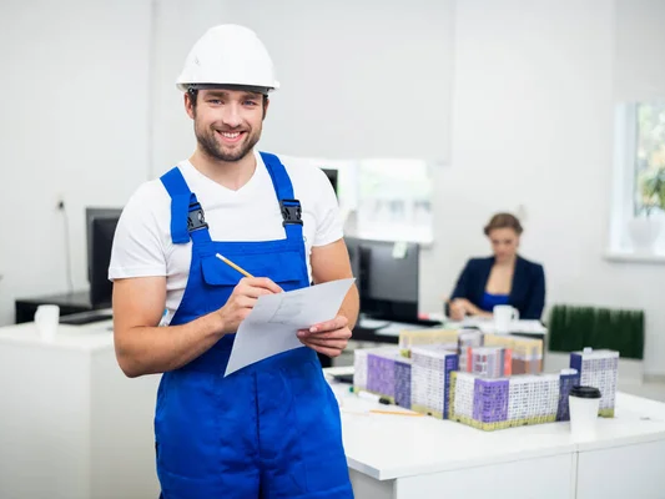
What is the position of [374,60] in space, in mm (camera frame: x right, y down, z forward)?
(294, -1313, 6267)

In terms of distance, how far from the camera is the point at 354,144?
20.7 feet

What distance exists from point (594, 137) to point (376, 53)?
5.21ft

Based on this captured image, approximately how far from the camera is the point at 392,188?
644cm

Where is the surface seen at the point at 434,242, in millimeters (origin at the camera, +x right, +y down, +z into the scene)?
(703, -47, 6206)

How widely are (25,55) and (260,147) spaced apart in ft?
6.25

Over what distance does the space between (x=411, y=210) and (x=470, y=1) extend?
1.47m

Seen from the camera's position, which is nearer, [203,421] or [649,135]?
[203,421]

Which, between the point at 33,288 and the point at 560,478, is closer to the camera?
the point at 560,478

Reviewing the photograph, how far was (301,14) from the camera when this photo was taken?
6.42m

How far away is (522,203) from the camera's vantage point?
601cm

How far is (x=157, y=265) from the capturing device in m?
1.68

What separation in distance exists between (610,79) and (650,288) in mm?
1351

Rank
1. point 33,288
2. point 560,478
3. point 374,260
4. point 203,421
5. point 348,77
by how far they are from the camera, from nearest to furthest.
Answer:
1. point 203,421
2. point 560,478
3. point 374,260
4. point 33,288
5. point 348,77

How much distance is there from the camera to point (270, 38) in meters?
6.48

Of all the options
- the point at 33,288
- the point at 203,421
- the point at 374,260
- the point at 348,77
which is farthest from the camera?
the point at 348,77

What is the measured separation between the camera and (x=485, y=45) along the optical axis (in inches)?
238

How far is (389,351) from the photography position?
2.88m

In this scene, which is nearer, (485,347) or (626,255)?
(485,347)

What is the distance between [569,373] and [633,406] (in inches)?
16.5

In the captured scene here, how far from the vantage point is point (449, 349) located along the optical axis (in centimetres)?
287

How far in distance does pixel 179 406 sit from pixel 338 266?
1.45 ft

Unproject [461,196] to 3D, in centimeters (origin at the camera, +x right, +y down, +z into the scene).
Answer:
(87, -36, 613)
